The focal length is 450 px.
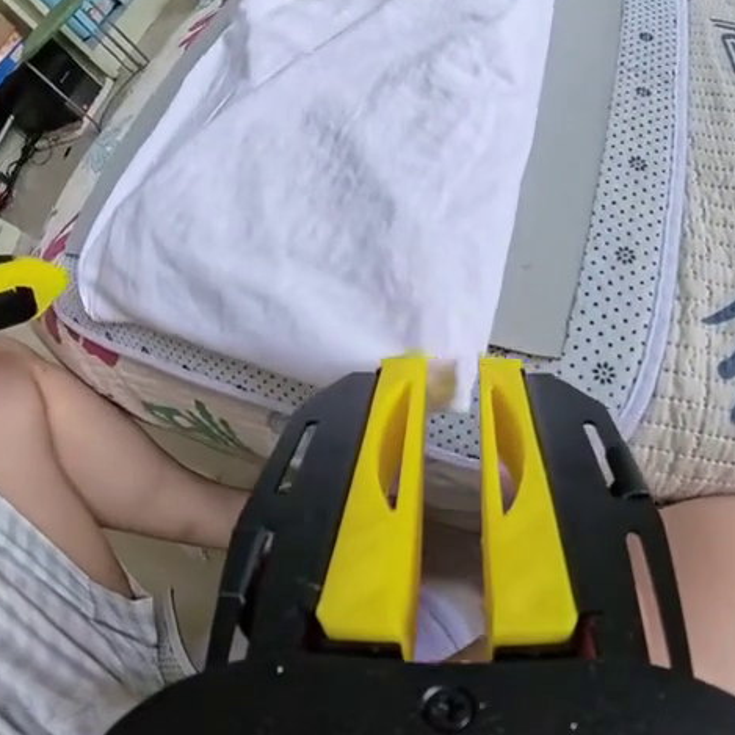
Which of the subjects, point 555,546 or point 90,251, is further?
point 90,251

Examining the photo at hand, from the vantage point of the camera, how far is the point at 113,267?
1.092ft

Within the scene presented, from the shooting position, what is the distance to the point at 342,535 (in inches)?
2.95

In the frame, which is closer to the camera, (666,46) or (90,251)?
(666,46)

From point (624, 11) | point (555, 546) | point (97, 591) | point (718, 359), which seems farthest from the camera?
point (97, 591)

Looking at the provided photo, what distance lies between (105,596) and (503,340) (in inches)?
17.46

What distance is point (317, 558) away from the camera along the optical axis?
7.2 centimetres

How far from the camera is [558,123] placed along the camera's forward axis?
257 millimetres

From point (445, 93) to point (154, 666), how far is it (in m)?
0.553

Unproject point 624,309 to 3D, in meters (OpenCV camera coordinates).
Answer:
(0.141, -0.034, 0.217)

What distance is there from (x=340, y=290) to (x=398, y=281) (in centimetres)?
3.3

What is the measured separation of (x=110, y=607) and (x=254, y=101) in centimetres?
47.2

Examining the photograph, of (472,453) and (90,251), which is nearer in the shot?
(472,453)

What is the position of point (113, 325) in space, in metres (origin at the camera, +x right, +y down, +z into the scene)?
(-0.247, -0.041, 0.403)

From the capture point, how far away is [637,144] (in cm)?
23.9

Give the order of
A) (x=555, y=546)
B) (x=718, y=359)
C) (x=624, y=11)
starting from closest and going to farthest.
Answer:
(x=555, y=546) → (x=718, y=359) → (x=624, y=11)

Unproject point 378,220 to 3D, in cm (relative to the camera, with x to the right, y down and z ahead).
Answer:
(0.4, -8.3, 24.6)

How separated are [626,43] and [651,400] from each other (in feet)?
0.951

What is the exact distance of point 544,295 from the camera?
0.761ft

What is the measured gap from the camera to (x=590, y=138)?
0.816 ft

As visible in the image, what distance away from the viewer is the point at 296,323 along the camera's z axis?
25.4 cm

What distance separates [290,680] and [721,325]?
272 millimetres

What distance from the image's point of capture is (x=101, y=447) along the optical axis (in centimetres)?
49.5
